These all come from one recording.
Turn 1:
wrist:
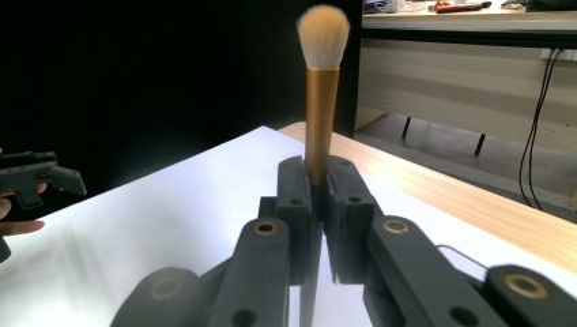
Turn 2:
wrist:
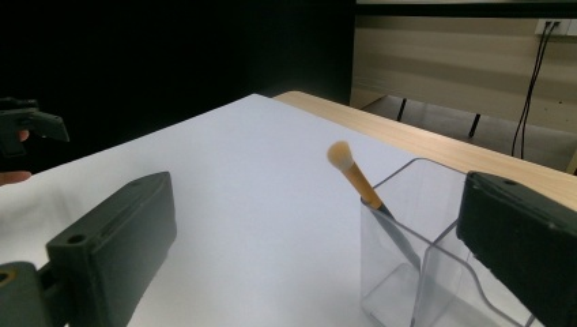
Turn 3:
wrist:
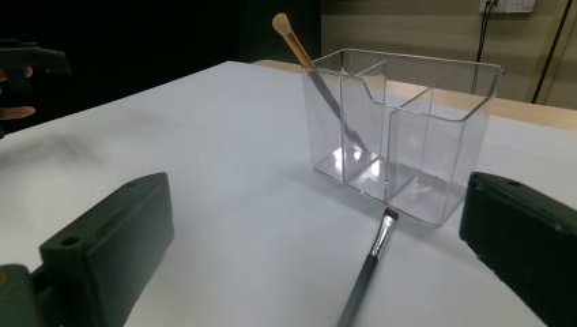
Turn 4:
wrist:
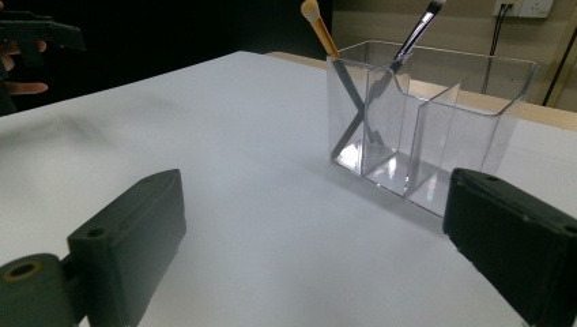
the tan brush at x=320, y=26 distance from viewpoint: 8.4 in
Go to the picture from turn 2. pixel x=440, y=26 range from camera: 50.5 in
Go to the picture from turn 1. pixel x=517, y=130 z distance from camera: 48.2 in
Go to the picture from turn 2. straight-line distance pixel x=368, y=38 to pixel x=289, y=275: 61.9 in
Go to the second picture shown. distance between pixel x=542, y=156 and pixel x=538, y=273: 66.8 in
